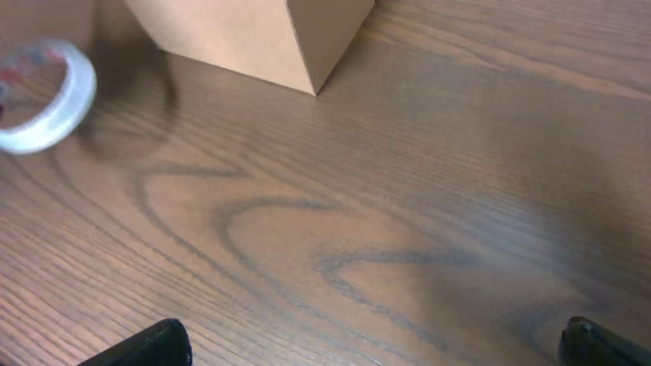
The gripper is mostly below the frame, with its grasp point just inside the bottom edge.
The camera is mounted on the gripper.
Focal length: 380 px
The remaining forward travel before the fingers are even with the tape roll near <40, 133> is 18.8 centimeters.
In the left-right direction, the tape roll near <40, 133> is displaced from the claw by 23.3 centimeters left.
